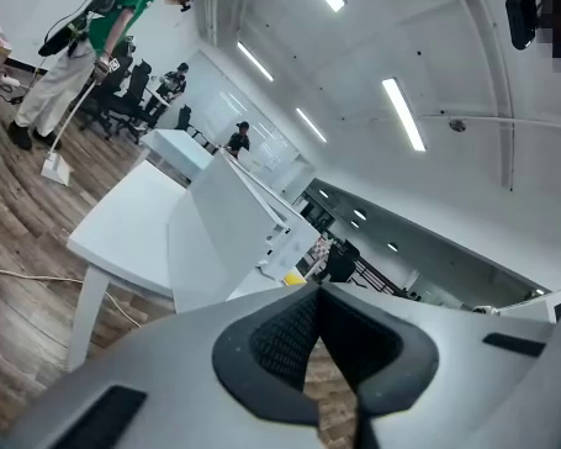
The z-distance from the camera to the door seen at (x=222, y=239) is 29.8 cm.
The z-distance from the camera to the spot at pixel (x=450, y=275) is 415.7 cm.
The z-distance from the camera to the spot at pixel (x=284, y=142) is 541.9 cm.
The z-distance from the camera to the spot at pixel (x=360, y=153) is 463.9 cm.
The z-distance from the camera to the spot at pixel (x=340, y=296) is 9.3 cm.
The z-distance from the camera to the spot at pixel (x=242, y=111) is 474.7 cm.
